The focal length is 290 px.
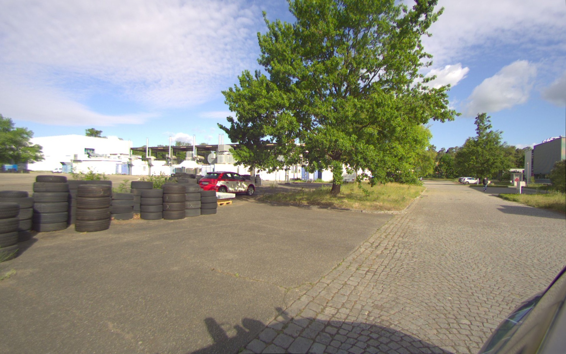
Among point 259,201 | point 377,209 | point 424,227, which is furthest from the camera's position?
point 259,201

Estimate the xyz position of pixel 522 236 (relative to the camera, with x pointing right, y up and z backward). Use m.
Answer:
(6.19, -1.54, -7.44)

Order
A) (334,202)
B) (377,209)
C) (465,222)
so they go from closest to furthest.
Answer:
(465,222) < (377,209) < (334,202)

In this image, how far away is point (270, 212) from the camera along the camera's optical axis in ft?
35.3

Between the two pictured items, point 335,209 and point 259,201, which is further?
point 259,201

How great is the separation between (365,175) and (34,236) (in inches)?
385

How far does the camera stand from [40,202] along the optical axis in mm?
6435

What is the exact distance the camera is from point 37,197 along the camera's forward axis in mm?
6422

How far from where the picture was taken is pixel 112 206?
8415 millimetres

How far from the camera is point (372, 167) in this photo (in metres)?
11.0

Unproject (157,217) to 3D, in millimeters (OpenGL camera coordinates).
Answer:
(-3680, -1268, -8847)

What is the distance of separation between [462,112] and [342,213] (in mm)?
6635

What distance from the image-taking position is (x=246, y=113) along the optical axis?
12.7 metres

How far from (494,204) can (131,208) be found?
17442 mm

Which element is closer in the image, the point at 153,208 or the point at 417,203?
the point at 153,208

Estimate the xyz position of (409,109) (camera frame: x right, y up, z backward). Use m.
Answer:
(5.54, 2.64, -12.43)

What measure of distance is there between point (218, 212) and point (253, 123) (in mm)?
5336

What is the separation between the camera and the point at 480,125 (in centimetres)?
5729

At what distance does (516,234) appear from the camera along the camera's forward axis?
303 inches

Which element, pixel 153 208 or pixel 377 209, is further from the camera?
pixel 377 209

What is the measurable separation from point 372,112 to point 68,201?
1016cm

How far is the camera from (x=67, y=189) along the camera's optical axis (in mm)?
7443

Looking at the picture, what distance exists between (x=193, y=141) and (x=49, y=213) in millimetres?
60870
